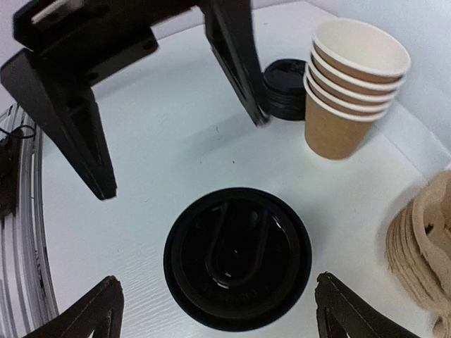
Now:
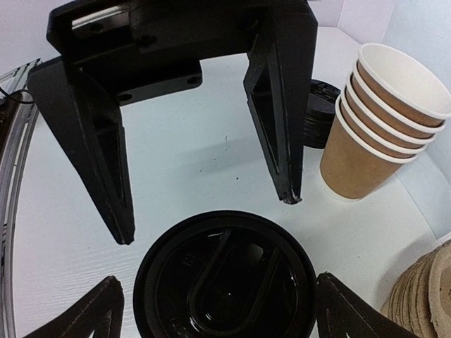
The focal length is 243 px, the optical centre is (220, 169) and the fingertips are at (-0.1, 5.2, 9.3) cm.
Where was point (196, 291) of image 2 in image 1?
[211, 255]
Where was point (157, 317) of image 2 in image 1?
[185, 281]
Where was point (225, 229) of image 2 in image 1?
[223, 202]
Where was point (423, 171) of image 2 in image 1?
[402, 122]
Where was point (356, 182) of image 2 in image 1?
[337, 144]
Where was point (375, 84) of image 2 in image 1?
[330, 58]
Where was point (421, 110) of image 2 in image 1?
[375, 72]
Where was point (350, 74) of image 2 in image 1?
[310, 53]
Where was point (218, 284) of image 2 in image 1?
[226, 246]
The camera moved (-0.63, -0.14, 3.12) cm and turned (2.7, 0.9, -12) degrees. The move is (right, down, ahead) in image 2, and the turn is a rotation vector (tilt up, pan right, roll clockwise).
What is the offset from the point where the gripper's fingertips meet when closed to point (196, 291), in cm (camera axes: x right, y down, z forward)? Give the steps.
Match in image 1: (211, 255)
Lens distortion: too large to triangulate
Estimated depth: about 9.2 cm
Right of the camera: about -1.0 cm
Down from the camera: about 5.0 cm
Offset = (right, down, depth) - fingertips = (-1.0, 5.0, 9.2) - (-0.1, 5.2, 9.3) = (-0.9, -0.2, -0.1) cm
Would the fingertips close on that exact spot? yes
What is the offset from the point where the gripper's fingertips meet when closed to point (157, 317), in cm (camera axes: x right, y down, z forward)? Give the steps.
Match in image 1: (185, 281)
Lens distortion: too large to triangulate
Estimated depth: about 8.5 cm
Right of the camera: about -2.6 cm
Down from the camera: about 6.1 cm
Offset = (right, down, depth) - fingertips = (-2.6, 6.1, 8.5) - (-0.1, 5.2, 9.3) = (-2.5, 0.9, -0.8) cm
Would the fingertips close on that exact spot? maybe
